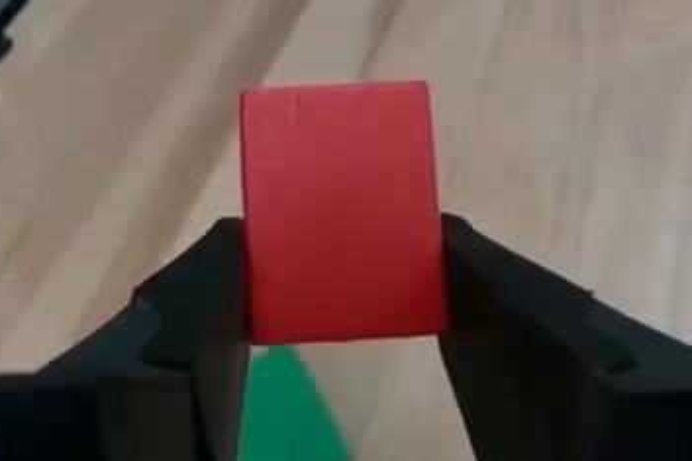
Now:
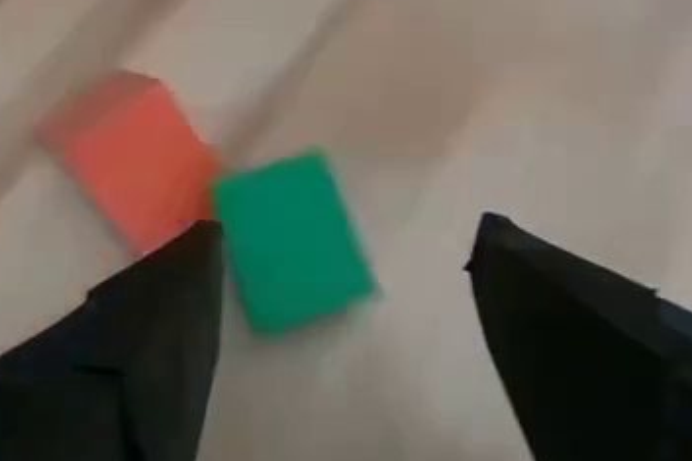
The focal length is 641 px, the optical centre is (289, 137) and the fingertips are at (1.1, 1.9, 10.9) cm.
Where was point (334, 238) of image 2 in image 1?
[314, 422]
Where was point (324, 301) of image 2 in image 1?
out of view
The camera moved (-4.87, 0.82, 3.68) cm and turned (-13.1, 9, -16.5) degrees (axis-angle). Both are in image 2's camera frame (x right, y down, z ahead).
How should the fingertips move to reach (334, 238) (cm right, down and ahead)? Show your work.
Match in image 1: (314, 422)
Lens distortion: small
With the camera's turn undone = (314, 422) rotated by (13.1, -9, 16.5) degrees = (158, 246)
Parallax in x = 158 - 334 = -176 px
Pixels from centre = 158 - 289 = -131 px
Depth = (focal length * move right - pixels from centre * move ahead) / parallax = (641 * (-4.87) - (-131) * 3.68) / (-176) = (-3121.67 - (-482.08)) / (-176) = -2639.59 / (-176) = 15.0 cm
Right of the camera = (x - centre x) * depth / focal length = (334 - 289) * 15.0 / 641 = 1.1 cm
Down from the camera = (y - centre y) * depth / focal length = (238 - 137) * 15.0 / 641 = 2.4 cm
Offset = (right, down, depth) - fingertips = (1.1, 2.4, 15.0) - (1.1, 1.9, 10.9) = (0.0, 0.5, 4.1) cm
Between the fingers? no
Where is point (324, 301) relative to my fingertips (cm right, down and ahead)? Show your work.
Match in image 1: out of view, so can't triangulate
Depth ~ 14.2 cm
Right of the camera = (x - centre x) * depth / focal length = (324 - 289) * 14.2 / 641 = 0.8 cm
Down from the camera = (y - centre y) * depth / focal length = (301 - 137) * 14.2 / 641 = 3.6 cm
Offset = (right, down, depth) - fingertips = (0.8, 3.6, 14.2) - (1.1, 1.9, 10.9) = (-0.3, 1.7, 3.3) cm
Between the fingers? no
